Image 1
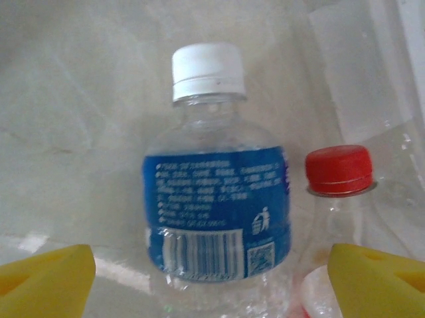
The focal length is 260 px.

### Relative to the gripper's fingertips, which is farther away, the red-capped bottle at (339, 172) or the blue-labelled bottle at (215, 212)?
the red-capped bottle

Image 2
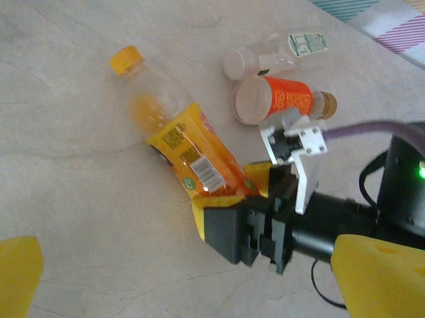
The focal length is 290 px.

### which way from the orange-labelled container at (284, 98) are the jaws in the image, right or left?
left

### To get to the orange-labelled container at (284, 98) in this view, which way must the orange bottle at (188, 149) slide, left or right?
right

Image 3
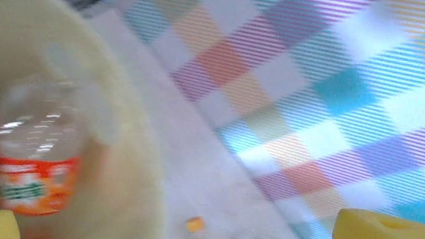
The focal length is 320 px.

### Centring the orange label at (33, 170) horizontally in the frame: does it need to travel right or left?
right

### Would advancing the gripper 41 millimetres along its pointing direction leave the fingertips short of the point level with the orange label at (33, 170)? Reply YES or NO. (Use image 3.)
YES

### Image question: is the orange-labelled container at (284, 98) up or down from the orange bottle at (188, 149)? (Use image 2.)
up

